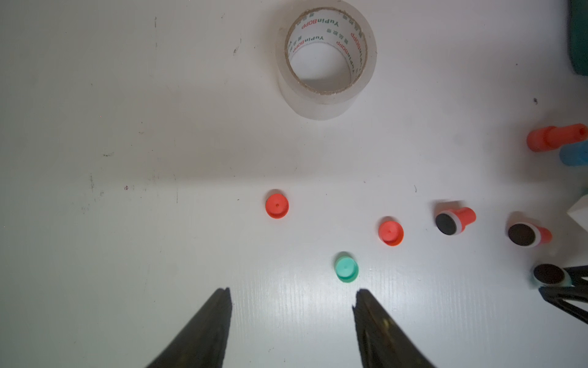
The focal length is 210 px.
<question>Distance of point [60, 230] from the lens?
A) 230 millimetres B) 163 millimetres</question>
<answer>A)</answer>
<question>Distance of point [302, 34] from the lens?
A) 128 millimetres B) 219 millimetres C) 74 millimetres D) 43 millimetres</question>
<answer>B)</answer>
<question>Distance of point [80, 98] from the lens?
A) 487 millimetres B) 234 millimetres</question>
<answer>B)</answer>
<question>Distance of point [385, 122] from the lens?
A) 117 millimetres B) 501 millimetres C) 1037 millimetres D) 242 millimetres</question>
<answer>D)</answer>
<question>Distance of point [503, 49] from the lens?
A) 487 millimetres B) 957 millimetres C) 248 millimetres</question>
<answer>C)</answer>
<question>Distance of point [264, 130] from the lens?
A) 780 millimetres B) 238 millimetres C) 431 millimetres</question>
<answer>B)</answer>
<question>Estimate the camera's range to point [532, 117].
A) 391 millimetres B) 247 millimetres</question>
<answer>B)</answer>
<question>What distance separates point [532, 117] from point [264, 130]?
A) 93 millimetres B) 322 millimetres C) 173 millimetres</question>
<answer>B)</answer>
